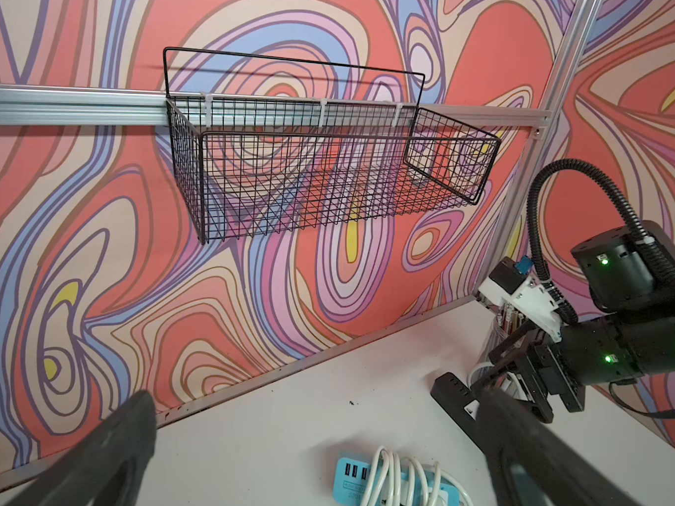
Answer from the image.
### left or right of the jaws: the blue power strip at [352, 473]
right

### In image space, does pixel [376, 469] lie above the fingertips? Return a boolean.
false

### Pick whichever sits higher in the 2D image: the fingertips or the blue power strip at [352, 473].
the fingertips

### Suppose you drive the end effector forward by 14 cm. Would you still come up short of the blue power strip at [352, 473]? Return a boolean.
true

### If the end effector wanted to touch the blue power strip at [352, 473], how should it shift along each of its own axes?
4.7 cm right, then 38.7 cm down, then 18.9 cm forward

